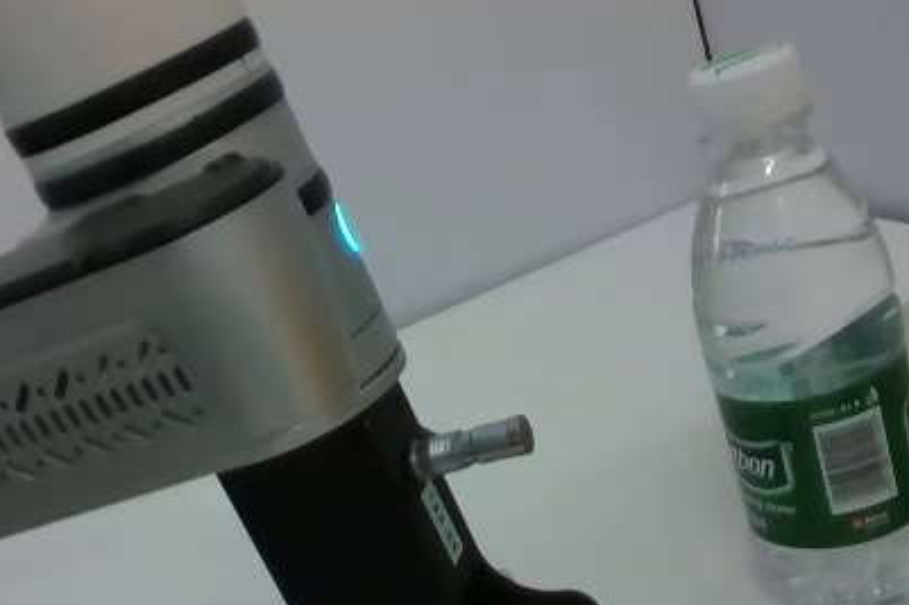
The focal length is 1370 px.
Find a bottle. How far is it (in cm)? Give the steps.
Pixel: (819, 402)
Edge pixels: (700, 351), (900, 311)
Size in the image = √((900 - 700)² + (351 - 311)²) = 204 px
Physical size ≈ 5.8 cm
Depth = focal length × physical size / size in the image = 1370 × 5.8 / 204 = 39.0 cm
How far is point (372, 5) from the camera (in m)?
0.82
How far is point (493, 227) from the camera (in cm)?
89.4
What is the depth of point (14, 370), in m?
0.26
